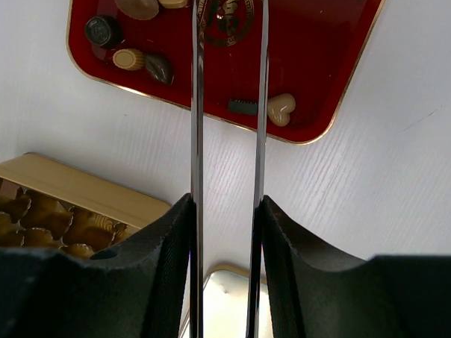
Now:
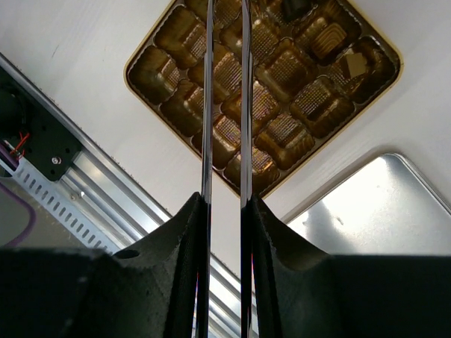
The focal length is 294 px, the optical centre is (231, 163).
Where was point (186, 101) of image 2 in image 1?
hidden
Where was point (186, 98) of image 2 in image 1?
hidden
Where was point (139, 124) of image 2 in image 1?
hidden
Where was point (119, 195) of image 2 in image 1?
out of view
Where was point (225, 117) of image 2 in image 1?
hidden
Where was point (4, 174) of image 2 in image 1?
out of view
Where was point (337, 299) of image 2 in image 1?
on the gripper
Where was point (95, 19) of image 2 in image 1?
out of view
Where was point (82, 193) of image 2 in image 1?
out of view
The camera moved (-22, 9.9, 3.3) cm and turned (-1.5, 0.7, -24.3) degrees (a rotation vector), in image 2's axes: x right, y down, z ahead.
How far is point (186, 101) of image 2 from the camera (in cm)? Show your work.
Match in image 1: hidden, so can't triangulate
Estimated depth ≈ 30.0 cm
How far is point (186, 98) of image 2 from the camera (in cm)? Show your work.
Match in image 1: hidden, so can't triangulate
Estimated depth ≈ 30.0 cm
